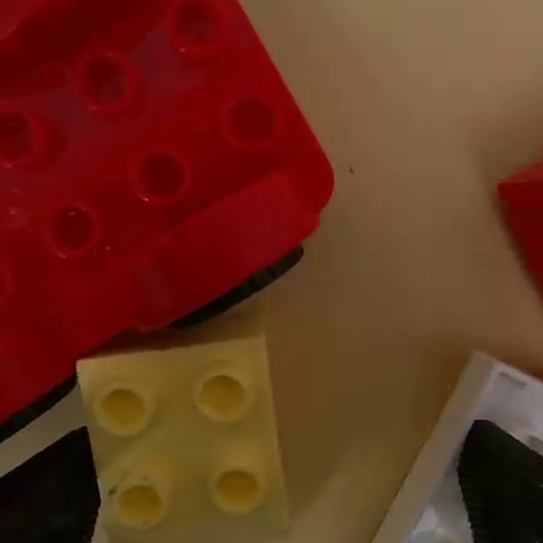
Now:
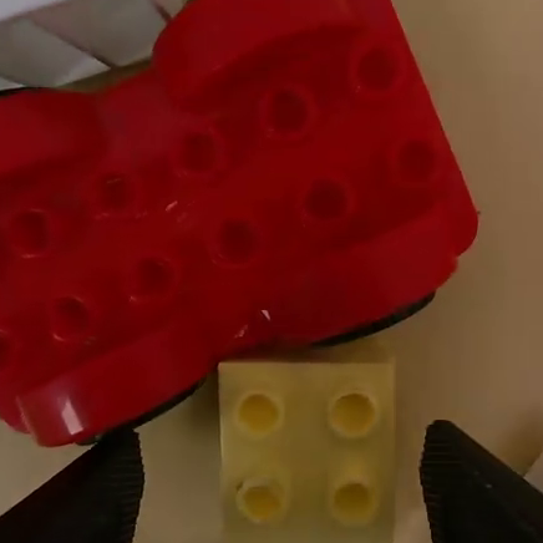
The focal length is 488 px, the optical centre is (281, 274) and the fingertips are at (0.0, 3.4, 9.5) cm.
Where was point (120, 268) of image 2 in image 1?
out of view
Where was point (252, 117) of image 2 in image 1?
[69, 93]
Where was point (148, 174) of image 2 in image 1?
out of view
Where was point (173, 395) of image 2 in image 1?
[29, 403]
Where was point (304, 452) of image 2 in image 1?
[178, 444]
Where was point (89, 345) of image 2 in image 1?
out of view
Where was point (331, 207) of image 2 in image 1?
[171, 181]
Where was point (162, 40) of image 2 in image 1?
out of view
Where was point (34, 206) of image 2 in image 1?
out of view
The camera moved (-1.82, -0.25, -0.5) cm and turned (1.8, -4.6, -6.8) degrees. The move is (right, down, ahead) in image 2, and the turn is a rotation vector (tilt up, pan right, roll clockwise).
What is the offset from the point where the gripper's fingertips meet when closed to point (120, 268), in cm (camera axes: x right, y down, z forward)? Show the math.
In image 1: out of view, so can't triangulate
Depth ≈ 8.6 cm
Right of the camera = (x − centre x) × depth / focal length = (120 − 281) × 8.6 / 488 = -2.8 cm
Down from the camera = (y − centre y) × depth / focal length = (268 − 274) × 8.6 / 488 = -0.1 cm
Offset = (right, down, depth) − fingertips = (-2.8, -0.1, 8.6) − (0.0, 3.4, 9.5) = (-2.8, -3.5, -0.9) cm
Would the fingertips close on that exact spot? no
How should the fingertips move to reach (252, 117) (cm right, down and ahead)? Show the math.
In image 1: (69, 93)
Lens distortion: small
With the camera's turn undone = (69, 93) rotated by (-1.8, 4.6, 6.8) degrees = (137, 95)
Shift in x = 137 − 252 = -115 px
Pixels from centre = 137 − 281 = -144 px
Depth = (focal length × move right − pixels from centre × move ahead) / shift = (488 × (-1.82) − (-144) × (-0.5)) / (-115) = (-888.16 − 72) / (-115) = -960.16 / (-115) = 8.3 cm
Right of the camera = (x − centre x) × depth / focal length = (252 − 281) × 8.3 / 488 = -0.5 cm
Down from the camera = (y − centre y) × depth / focal length = (117 − 274) × 8.3 / 488 = -2.7 cm
Offset = (right, down, depth) − fingertips = (-0.5, -2.7, 8.3) − (0.0, 3.4, 9.5) = (-0.5, -6.1, -1.2) cm
Would the fingertips close on that exact spot? no
